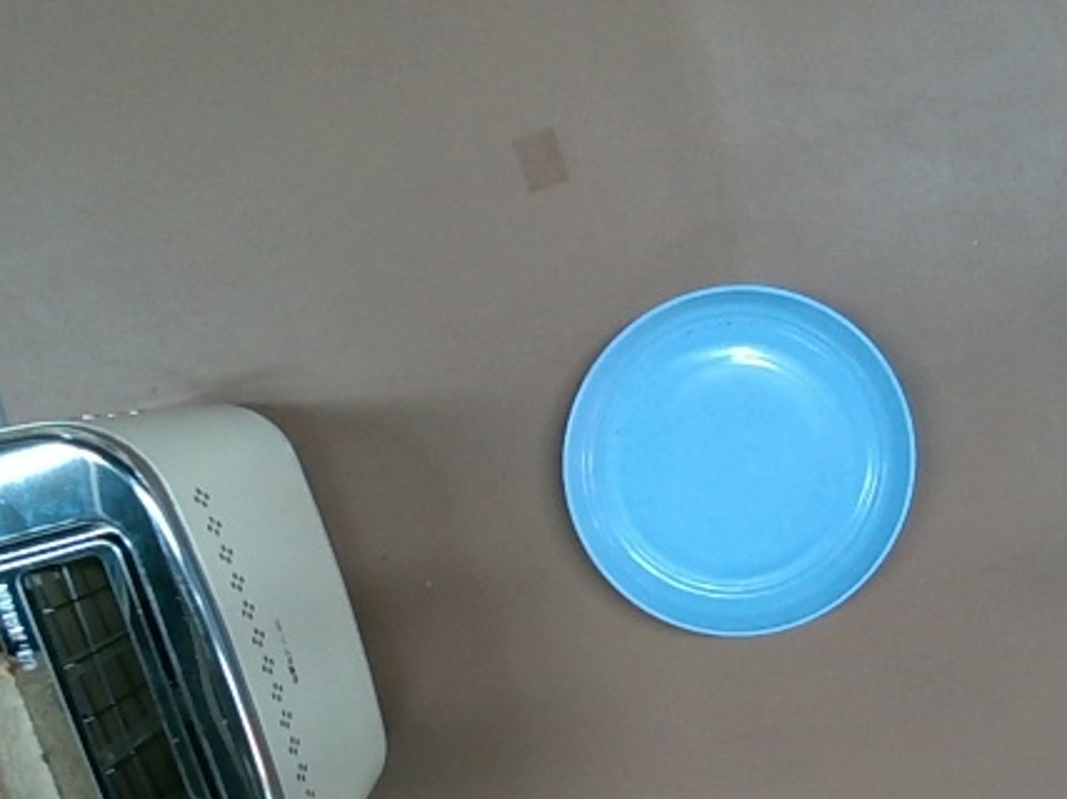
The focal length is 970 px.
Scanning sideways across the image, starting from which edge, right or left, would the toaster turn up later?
Right.
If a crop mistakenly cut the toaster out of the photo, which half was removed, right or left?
Left.
